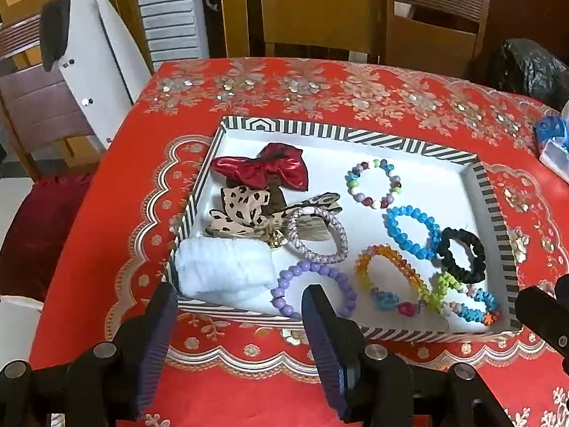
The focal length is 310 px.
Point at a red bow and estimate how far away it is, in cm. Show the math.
Location: (268, 169)
Edges: (211, 163), (306, 167)
Span in pixels = sqrt((306 - 211)**2 + (167 - 163)**2) = 95 px
Physical span ~ 10.0 cm
Distance from the camera = focal length * physical span / span in pixels = 310 * 10.0 / 95 = 32.6 cm
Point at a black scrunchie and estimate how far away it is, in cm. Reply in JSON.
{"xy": [477, 264], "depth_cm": 24.8}
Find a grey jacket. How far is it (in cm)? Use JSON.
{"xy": [89, 37], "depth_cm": 60.4}
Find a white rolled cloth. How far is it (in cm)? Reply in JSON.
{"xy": [221, 267], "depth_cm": 24.2}
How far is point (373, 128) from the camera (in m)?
0.390
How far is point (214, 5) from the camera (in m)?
0.947
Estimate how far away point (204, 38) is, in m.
1.005
